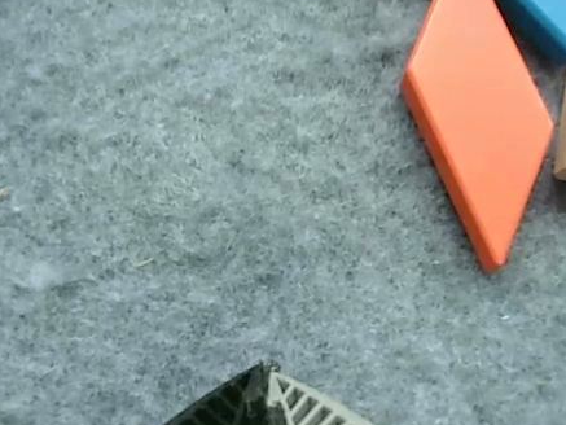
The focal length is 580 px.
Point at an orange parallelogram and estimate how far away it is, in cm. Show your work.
Pixel: (475, 105)
Endpoints: (428, 146), (539, 95)
Apparent span = sqrt((539 - 428)^2 + (146 - 95)^2) = 122 px
Actual span: about 2.5 cm
Distance = focal length * actual span / apparent span = 580 * 2.5 / 122 = 11.9 cm
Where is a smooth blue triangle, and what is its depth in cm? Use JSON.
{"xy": [539, 12], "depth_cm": 12.9}
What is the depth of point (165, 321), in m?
0.136
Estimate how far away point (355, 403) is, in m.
0.131
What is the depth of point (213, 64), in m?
0.142
